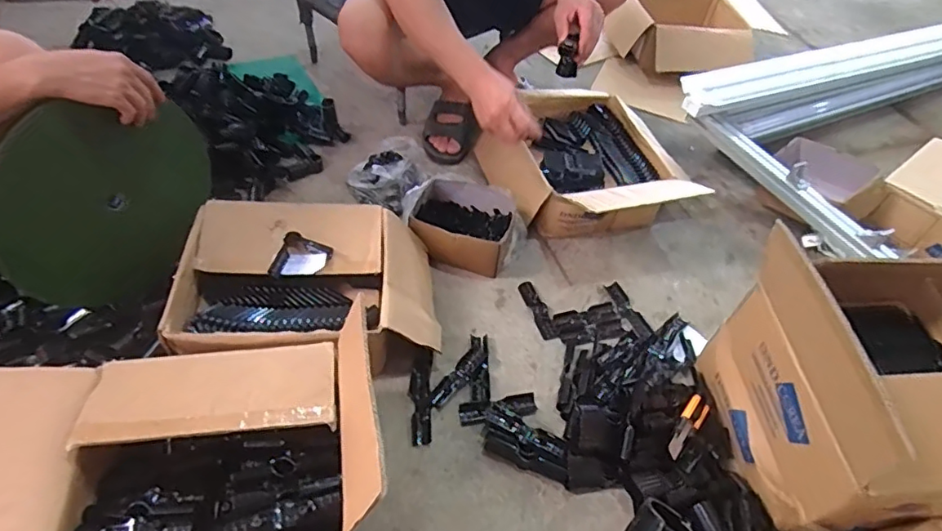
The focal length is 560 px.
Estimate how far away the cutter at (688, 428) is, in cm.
88.3
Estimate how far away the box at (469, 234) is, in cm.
114.6
